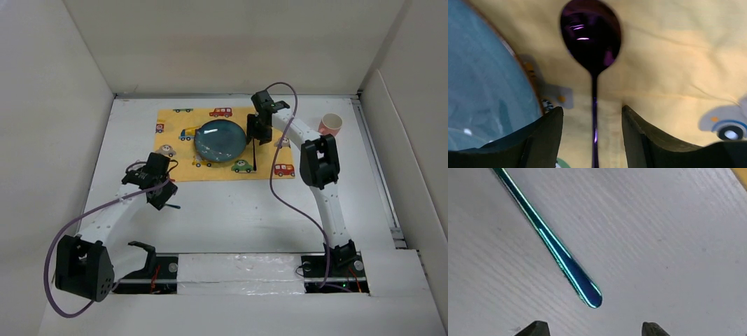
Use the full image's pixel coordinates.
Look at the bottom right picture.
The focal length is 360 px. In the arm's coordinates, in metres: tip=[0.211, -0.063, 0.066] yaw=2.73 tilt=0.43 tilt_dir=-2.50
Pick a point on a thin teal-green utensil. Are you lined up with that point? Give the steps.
Thin teal-green utensil: at (572, 271)
Spot straight below the gripper: (573, 269)
Gap right in the image ≈ -0.001 m
Gap up in the image ≈ -0.001 m
Image right, in the arm's axes = (cos(yaw), sin(yaw)) = (cos(2.73), sin(2.73)) = (-0.916, 0.400)
Image up, in the arm's axes = (-sin(yaw), cos(yaw)) = (-0.400, -0.916)
Move = gap right × image right + gap up × image up = -0.001 × (-0.916, 0.400) + (-0.001) × (-0.400, -0.916) = (0.001, 0.001) m
Goal = tip + move = (0.211, -0.063) + (0.001, 0.001) = (0.212, -0.062) m
Length of the move = √(0.001² + 0.001²) = 0.001 m
Lined up (within 0.02 m)? 0.001 < 0.02, so yes
